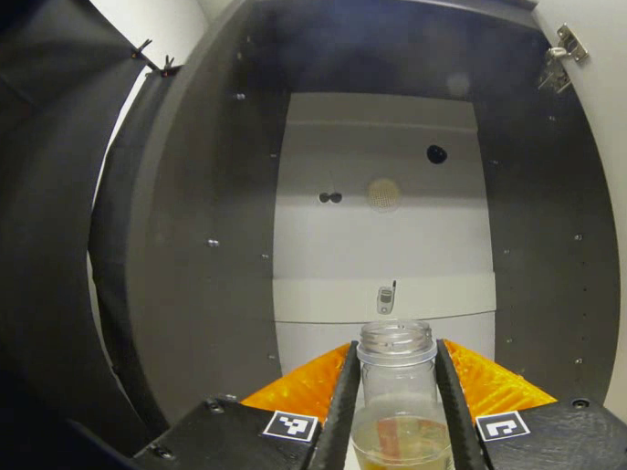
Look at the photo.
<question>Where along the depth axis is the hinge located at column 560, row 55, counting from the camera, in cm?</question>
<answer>About 15 cm</answer>
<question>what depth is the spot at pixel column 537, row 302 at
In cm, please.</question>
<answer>About 24 cm</answer>
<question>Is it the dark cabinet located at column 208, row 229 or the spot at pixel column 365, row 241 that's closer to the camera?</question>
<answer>The dark cabinet located at column 208, row 229</answer>
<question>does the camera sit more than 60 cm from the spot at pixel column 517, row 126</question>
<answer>No</answer>
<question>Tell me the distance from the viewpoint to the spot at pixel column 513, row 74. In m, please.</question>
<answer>About 0.25 m</answer>
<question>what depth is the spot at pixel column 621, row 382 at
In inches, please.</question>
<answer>About 4 in</answer>
